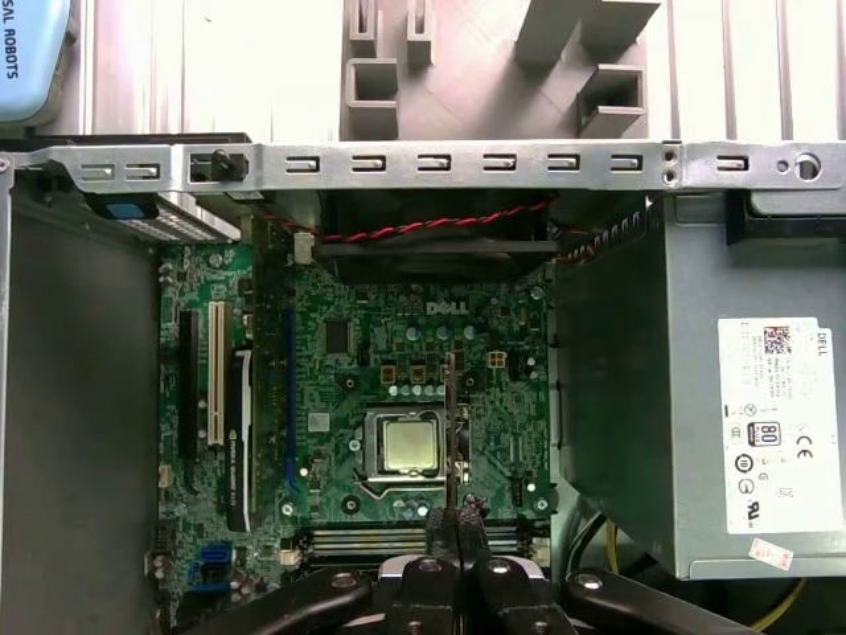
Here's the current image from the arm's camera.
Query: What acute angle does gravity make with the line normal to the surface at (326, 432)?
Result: Roughly 1°.
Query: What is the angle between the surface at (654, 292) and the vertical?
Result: Roughly 0°.
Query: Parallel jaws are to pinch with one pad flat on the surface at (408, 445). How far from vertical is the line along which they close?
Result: Roughly 1°.
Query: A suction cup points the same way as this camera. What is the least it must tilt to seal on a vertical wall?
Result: Roughly 86°.
